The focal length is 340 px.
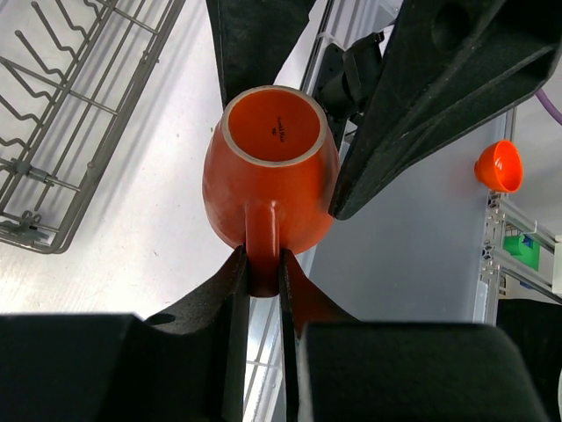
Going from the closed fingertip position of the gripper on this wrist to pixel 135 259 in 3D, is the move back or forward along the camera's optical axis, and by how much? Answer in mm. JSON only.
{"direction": "forward", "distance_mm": 240}

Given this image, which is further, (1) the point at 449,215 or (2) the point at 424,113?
(1) the point at 449,215

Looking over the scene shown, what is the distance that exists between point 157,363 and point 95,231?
1.233ft

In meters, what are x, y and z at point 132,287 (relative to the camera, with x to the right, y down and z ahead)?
(-0.166, 0.084, 0.384)

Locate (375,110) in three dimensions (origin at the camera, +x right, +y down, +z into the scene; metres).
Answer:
(0.025, -0.027, 0.089)

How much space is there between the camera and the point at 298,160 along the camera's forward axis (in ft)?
0.38

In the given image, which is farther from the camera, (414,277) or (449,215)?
(449,215)

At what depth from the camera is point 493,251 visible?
0.72m

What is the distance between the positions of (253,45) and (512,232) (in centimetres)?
87.0

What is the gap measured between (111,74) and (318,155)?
1.226ft

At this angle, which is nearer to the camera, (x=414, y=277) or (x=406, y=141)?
(x=406, y=141)

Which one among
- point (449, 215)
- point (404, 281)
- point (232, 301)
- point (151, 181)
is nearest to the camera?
point (232, 301)

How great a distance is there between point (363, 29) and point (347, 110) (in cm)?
21.6

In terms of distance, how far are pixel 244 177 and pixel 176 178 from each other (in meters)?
0.33

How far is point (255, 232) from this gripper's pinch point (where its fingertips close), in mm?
25

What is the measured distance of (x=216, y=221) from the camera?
5.79 inches

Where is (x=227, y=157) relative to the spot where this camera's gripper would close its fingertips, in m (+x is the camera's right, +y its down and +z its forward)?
(-0.012, -0.037, -0.028)

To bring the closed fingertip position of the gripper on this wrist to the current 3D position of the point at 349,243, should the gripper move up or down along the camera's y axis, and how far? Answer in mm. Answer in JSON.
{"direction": "down", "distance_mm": 31}

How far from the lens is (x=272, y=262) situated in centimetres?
12.8

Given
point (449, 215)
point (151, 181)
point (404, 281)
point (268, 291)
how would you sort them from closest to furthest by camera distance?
point (268, 291) → point (151, 181) → point (404, 281) → point (449, 215)

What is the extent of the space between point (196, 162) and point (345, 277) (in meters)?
0.28

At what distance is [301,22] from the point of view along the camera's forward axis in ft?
0.47

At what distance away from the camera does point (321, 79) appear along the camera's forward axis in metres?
0.54

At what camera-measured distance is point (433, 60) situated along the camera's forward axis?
0.07m

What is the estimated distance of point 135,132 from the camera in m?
0.40

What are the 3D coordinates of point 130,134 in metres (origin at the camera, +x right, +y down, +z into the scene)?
(-0.175, -0.092, 0.400)

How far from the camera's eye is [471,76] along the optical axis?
0.09m
